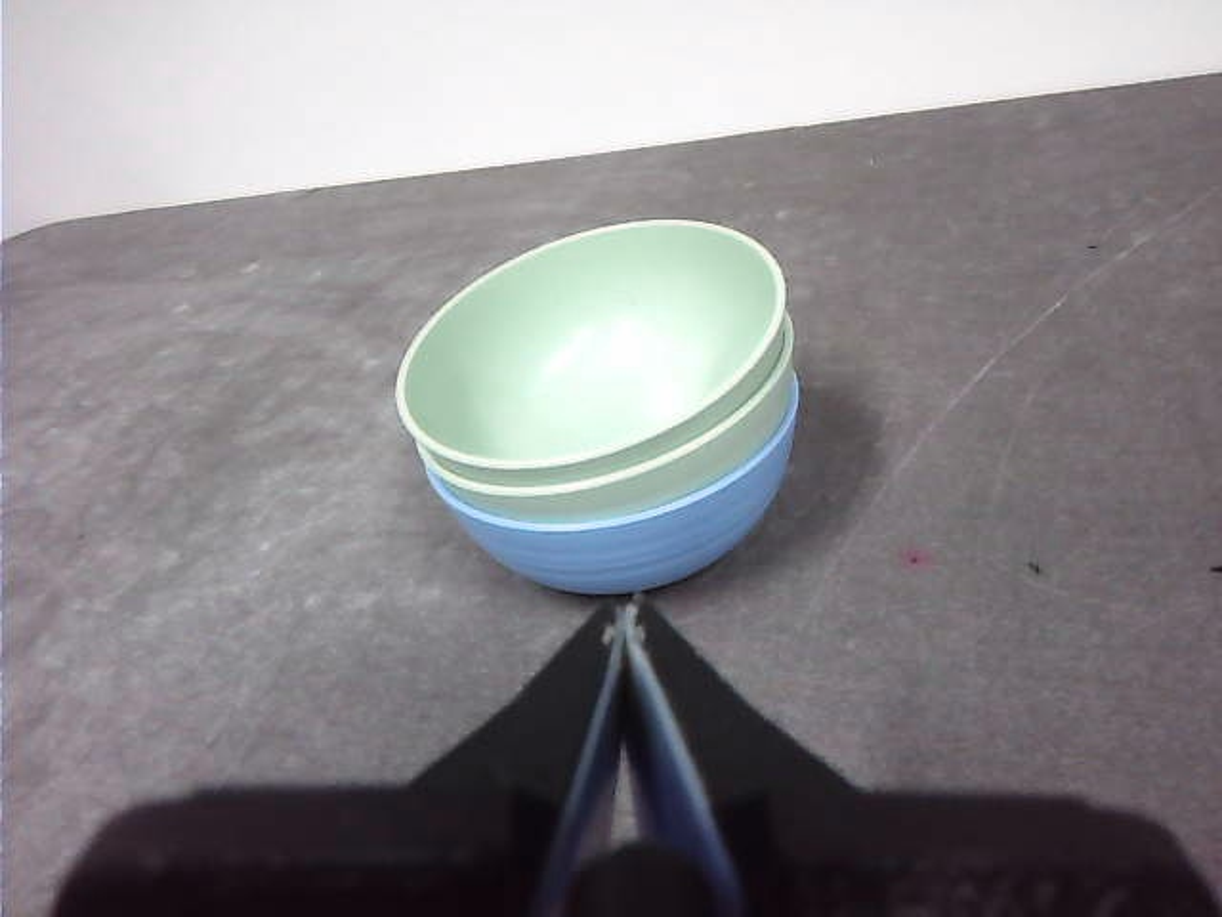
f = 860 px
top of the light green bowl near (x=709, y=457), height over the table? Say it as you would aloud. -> Seven centimetres
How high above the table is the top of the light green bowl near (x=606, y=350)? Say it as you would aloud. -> Nine centimetres
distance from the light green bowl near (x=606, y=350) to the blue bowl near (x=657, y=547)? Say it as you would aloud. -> Thirteen centimetres
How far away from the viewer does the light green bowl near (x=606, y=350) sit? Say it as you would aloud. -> Thirty-seven centimetres
